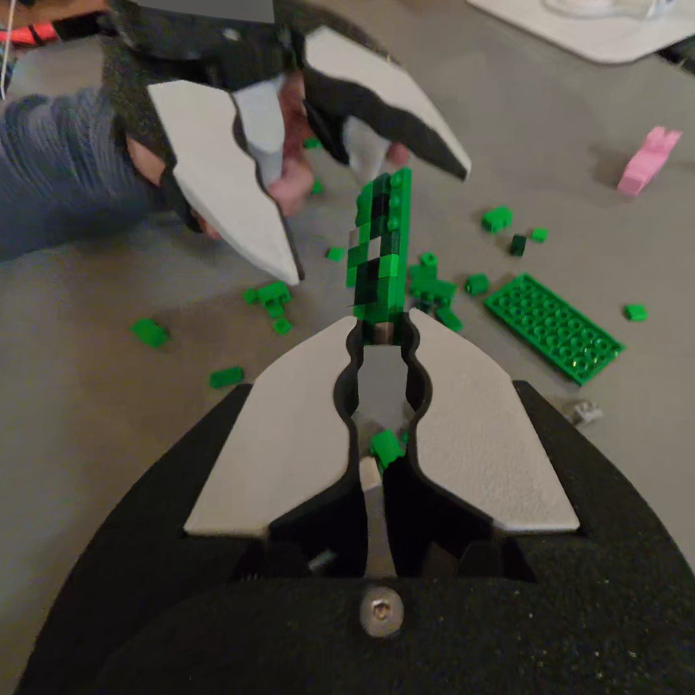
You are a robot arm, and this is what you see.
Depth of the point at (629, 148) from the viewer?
25.5 centimetres

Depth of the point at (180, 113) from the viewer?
14.6 centimetres

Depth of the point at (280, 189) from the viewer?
21.6 centimetres

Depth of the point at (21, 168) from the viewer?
23.6 centimetres

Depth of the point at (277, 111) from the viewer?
18.6 centimetres

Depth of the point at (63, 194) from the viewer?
24.7 centimetres

